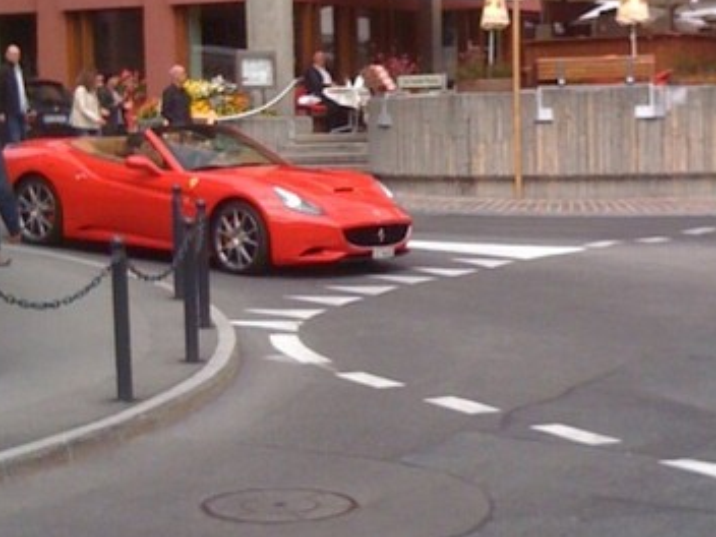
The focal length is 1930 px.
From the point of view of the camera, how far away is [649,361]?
1298cm

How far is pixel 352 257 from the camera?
699 inches

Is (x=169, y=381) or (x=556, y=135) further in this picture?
(x=556, y=135)

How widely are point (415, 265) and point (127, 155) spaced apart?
2993 mm

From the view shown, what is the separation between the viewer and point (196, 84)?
32.3 meters

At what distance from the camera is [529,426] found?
35.4 ft

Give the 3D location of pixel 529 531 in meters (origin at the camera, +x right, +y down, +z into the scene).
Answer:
(0.74, 1.13, 8.25)

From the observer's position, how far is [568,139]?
26398 millimetres

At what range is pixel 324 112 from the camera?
1265 inches

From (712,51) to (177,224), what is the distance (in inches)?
574

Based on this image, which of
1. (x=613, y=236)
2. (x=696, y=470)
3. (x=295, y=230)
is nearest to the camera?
(x=696, y=470)

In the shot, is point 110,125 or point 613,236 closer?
point 613,236

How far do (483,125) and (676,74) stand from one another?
277cm

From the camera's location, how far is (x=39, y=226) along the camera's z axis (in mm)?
19744

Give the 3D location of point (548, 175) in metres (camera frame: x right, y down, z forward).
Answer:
(2.62, -1.28, 26.57)

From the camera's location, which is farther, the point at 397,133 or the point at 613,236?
the point at 397,133

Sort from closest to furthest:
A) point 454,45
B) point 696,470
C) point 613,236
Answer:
point 696,470 < point 613,236 < point 454,45

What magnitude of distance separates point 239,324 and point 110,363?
2.51 metres

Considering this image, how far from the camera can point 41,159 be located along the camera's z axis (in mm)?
19532

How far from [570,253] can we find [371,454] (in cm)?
972

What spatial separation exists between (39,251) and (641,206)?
29.6 ft

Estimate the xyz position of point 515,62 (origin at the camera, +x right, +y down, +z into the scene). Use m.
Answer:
(2.08, -2.73, 25.49)

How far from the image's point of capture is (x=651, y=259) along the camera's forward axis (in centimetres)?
1890
